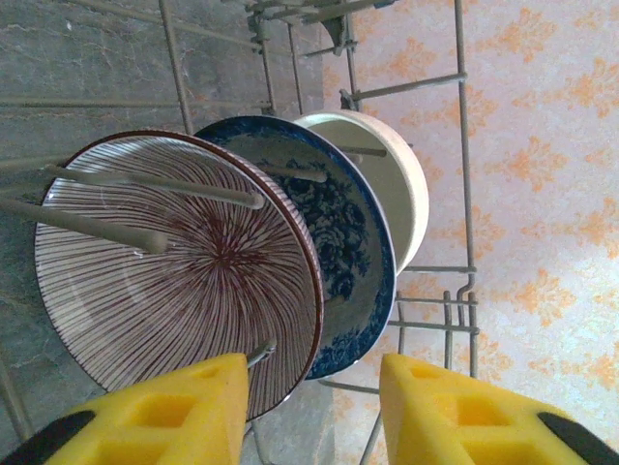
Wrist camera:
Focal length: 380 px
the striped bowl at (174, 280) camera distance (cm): 17.2
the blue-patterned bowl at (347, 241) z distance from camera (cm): 16.1
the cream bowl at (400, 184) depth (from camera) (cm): 21.5
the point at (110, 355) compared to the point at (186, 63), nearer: point at (110, 355)
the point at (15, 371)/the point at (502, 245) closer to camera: point at (15, 371)
